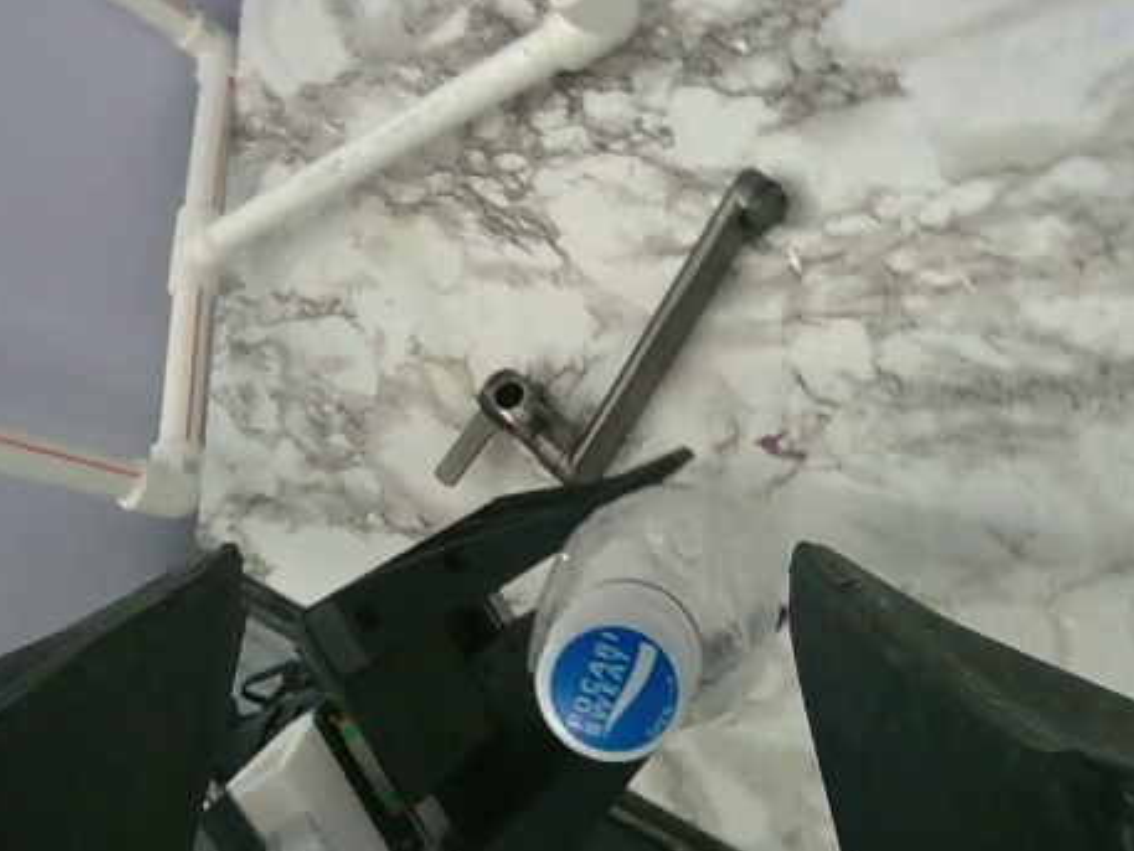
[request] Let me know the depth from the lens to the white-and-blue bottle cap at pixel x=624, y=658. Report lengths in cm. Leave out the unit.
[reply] 18.3
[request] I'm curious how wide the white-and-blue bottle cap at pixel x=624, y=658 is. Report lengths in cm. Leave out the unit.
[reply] 2.9
